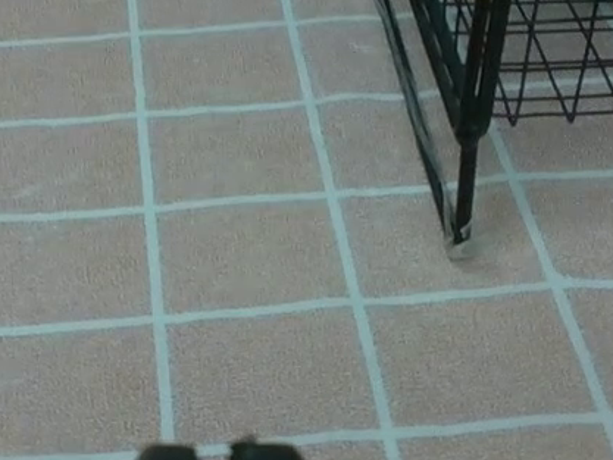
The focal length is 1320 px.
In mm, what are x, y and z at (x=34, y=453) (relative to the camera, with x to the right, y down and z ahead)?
(-59, 48, 284)

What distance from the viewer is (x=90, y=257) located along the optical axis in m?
0.329

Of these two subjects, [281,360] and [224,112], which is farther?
[224,112]

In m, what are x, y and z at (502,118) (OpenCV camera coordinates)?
(0.054, -0.031, 0.374)

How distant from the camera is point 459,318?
0.318 metres

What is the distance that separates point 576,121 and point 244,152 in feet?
0.304

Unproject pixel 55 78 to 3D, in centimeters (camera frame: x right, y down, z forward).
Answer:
(-7.4, -4.5, 38.4)

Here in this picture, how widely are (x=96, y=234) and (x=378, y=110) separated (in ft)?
0.299

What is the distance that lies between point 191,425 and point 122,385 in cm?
2.0

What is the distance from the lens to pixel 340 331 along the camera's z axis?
0.314 meters

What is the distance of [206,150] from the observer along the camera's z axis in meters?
0.362

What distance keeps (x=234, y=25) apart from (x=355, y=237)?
0.101 meters

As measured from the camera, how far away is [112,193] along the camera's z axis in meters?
0.348

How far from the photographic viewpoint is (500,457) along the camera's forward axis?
0.944 ft

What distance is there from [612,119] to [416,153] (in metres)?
0.057

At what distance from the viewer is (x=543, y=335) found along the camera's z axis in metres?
0.315

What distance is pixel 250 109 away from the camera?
1.234ft

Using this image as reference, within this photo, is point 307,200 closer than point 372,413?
No

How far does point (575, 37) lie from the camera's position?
39.8cm

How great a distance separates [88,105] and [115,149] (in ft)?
0.072
